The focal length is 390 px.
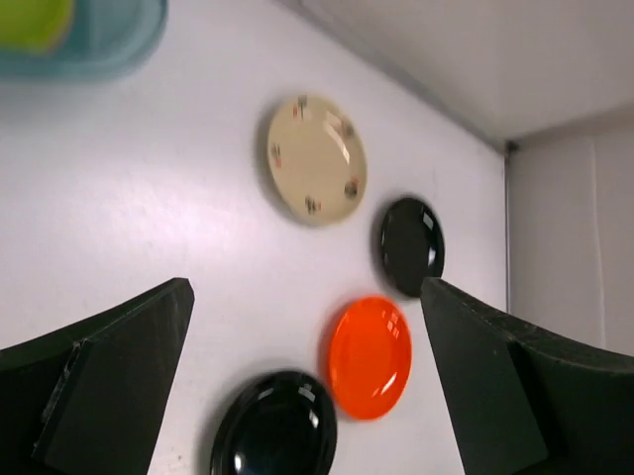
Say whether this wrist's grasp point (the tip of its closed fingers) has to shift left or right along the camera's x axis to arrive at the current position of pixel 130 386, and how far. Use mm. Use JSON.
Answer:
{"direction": "left", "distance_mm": 45}

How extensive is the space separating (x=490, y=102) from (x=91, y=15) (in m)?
0.611

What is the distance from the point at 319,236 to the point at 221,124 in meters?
0.162

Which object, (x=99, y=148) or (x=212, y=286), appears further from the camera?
(x=212, y=286)

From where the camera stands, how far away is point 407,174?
578mm

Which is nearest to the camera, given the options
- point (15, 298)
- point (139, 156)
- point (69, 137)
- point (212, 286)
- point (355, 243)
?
point (15, 298)

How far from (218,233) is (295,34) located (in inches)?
10.34

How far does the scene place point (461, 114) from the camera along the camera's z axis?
700mm

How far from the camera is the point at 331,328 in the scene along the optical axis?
1.488 feet

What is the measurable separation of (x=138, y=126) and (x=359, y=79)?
31.2 centimetres

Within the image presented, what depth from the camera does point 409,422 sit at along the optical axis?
0.534 meters

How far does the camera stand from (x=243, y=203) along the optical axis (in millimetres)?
389

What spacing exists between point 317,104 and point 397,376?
14.11 inches

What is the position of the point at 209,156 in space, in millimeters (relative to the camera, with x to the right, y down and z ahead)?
(-105, -82, 370)

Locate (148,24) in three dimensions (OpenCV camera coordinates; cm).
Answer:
(-11.6, -14.7, 25.8)

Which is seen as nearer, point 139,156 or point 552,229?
point 139,156

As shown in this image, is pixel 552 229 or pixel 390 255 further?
pixel 552 229

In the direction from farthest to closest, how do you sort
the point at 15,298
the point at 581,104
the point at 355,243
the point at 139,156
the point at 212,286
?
the point at 581,104 > the point at 355,243 > the point at 212,286 > the point at 139,156 > the point at 15,298

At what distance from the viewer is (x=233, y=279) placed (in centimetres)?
37.5

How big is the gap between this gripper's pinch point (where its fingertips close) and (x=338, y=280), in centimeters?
31.9

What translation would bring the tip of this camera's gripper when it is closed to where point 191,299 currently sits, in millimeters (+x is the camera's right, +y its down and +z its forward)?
(-45, 6, 3)

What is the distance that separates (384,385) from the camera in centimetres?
49.6

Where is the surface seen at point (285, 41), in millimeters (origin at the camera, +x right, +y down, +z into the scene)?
(-39, -234, 446)

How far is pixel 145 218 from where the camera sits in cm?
32.6

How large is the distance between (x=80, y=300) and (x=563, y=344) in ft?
1.026

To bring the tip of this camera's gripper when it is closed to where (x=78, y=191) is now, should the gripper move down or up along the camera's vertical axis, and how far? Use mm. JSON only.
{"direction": "up", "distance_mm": 56}

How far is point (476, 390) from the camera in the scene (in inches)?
3.90
